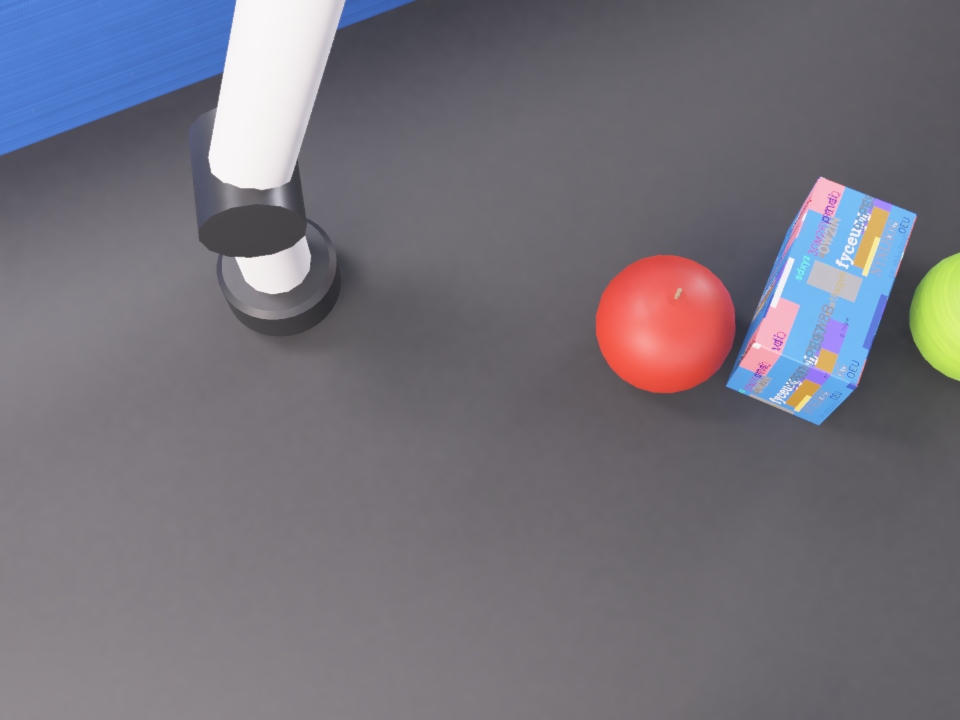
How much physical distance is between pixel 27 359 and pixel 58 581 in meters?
0.15

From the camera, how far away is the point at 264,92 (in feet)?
1.59

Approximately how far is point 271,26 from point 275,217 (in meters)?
0.14

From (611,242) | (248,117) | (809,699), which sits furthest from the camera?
(611,242)

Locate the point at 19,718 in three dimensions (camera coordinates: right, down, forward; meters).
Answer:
(-0.259, 0.202, 0.609)

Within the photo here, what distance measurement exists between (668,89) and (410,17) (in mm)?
195

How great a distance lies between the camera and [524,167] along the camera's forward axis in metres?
0.74

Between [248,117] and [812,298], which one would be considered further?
[812,298]

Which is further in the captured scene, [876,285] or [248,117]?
[876,285]

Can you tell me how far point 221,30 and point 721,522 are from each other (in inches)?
18.17

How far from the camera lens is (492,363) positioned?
0.69 m

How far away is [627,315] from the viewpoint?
630 millimetres

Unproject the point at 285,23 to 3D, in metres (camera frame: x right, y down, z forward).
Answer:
(-0.080, -0.139, 0.445)

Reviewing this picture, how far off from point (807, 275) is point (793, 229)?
0.06 metres

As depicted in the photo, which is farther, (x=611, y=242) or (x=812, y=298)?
(x=611, y=242)

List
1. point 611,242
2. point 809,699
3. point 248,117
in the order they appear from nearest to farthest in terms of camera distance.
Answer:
point 248,117, point 809,699, point 611,242

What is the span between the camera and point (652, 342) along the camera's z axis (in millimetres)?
623

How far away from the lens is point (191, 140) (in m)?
0.58

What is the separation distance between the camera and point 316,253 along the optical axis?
2.228ft

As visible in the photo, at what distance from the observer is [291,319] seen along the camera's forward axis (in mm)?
671

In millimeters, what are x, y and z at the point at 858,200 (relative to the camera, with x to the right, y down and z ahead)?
(230, -97, 656)

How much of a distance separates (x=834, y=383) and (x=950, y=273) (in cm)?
10.5

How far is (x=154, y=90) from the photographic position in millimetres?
755
